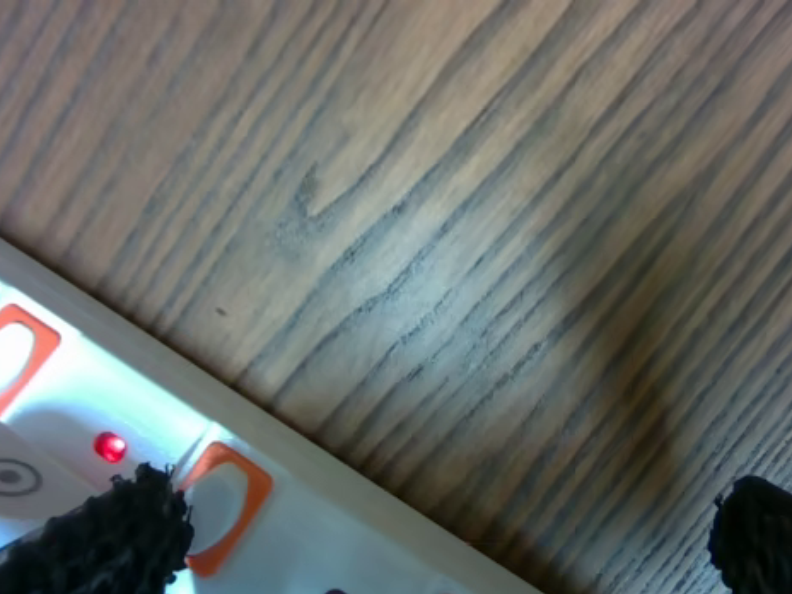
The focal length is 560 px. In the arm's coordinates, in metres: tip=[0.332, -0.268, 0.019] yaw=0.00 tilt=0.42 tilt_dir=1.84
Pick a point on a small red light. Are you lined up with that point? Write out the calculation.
Small red light: pixel (111, 446)
Where the gripper would land: (475, 459)
Gap right in the image ≈ -0.069 m
Gap up in the image ≈ 0.007 m
Image right, in the arm's axes = (cos(yaw), sin(yaw)) = (cos(0.00), sin(0.00)) = (1.000, 0.000)
Image up, in the arm's axes = (-sin(yaw), cos(yaw)) = (0.000, 1.000)
Move = gap right · image right + gap up · image up = -0.069 · (1.000, 0.000) + 0.007 · (0.000, 1.000) = (-0.069, 0.007) m
Target = tip + move = (0.332, -0.268) + (-0.069, 0.007) = (0.263, -0.261) m
Length of the move = √((-0.069)² + 0.007²) = 0.069 m
Lined up (within 0.02 m)? 0.069 ≥ 0.02, so no
